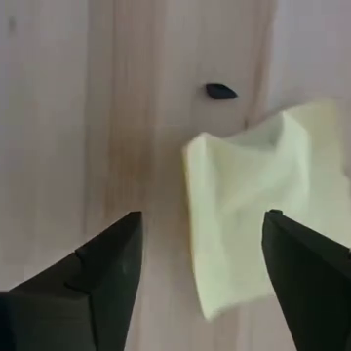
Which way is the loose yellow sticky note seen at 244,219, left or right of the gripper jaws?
I'm going with right.
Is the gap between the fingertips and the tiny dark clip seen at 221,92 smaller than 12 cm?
yes
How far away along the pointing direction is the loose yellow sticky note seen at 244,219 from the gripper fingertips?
It's 0.020 m.
